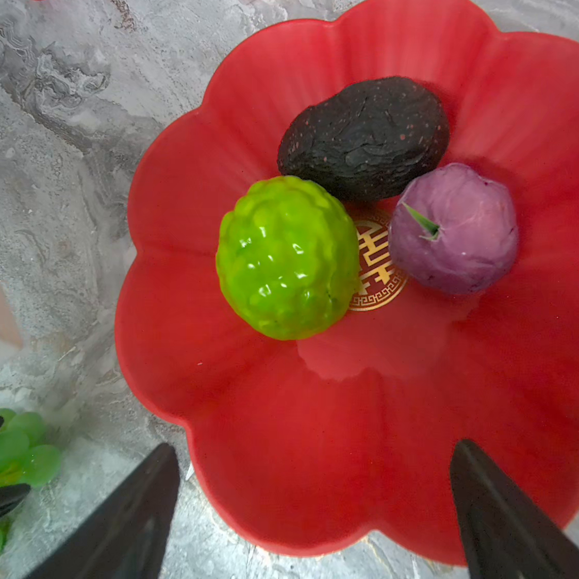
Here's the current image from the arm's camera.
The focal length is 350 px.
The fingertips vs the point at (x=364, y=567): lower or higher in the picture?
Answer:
Higher
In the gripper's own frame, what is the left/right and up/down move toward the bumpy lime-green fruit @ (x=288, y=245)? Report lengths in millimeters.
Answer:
Left: 13 mm, up: 30 mm
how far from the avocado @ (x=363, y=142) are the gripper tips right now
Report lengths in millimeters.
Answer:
~133 mm
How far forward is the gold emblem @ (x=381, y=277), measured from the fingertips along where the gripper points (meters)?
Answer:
~0.116 m
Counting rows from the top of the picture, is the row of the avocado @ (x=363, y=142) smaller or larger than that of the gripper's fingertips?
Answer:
Smaller
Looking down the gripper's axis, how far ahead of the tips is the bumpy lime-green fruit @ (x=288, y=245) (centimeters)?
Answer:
~7.1 cm
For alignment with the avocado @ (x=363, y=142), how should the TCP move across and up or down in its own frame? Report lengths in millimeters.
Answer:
Right: 22 mm, up: 63 mm
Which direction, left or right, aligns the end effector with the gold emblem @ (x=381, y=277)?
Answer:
Right
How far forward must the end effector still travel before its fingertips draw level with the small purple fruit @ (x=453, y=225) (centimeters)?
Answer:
~7.6 cm
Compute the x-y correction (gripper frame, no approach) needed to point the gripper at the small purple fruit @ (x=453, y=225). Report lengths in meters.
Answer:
Right: 0.057 m, up: 0.037 m
